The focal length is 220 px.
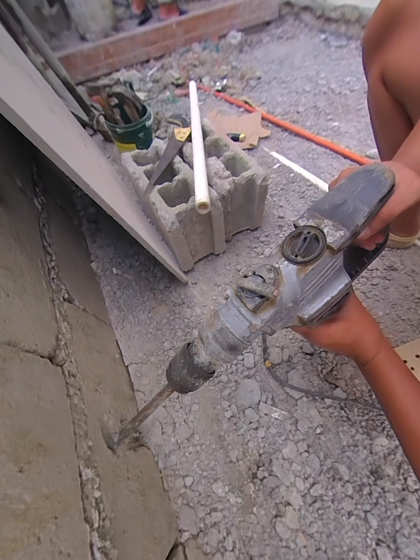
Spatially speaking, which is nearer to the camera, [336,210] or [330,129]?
[336,210]

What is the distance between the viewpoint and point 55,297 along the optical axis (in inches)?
14.58

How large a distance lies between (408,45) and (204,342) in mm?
568

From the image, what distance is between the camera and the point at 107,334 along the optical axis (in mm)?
501

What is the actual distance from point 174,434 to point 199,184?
52.9 centimetres

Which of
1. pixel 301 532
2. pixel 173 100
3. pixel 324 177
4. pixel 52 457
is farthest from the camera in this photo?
pixel 173 100

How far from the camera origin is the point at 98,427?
29.9 centimetres

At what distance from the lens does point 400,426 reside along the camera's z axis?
0.834 feet

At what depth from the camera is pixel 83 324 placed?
1.356ft

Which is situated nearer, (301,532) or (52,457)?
(52,457)

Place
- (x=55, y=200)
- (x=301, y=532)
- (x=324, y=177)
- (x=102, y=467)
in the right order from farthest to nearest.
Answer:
(x=324, y=177), (x=55, y=200), (x=301, y=532), (x=102, y=467)

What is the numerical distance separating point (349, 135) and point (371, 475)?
1194 millimetres

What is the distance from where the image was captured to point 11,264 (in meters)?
0.305

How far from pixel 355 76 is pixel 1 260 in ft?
5.942

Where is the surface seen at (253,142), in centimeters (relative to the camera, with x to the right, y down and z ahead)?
(19.5, -62.0, 97.4)

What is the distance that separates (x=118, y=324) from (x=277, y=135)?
42.15 inches

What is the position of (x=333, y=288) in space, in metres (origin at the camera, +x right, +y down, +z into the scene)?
(0.145, 0.010, 0.254)

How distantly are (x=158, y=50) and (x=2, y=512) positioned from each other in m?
2.513

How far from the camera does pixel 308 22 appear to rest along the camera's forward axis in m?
1.741

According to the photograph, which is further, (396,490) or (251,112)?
(251,112)

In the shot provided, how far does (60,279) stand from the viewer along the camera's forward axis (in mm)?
422

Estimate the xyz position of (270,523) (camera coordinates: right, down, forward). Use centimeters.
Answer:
(10.3, 41.4, 36.7)

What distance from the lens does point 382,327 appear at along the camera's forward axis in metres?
0.519
